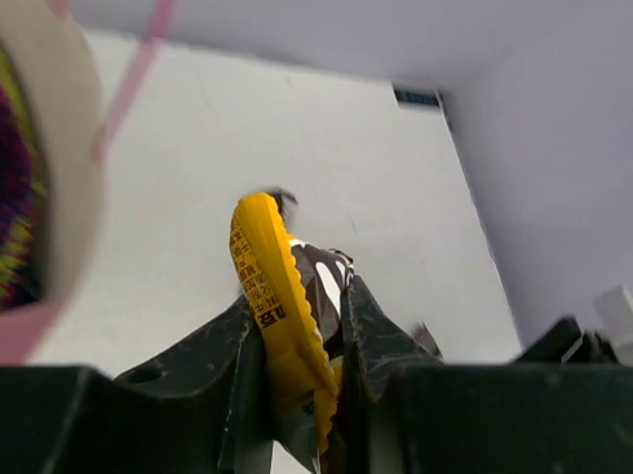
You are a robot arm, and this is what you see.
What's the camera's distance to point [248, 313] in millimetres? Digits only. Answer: 109
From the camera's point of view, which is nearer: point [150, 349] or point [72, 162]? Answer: point [72, 162]
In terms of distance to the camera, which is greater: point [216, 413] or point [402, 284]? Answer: point [402, 284]
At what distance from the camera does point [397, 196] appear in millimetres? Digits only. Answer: 723
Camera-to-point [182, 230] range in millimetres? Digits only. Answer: 518
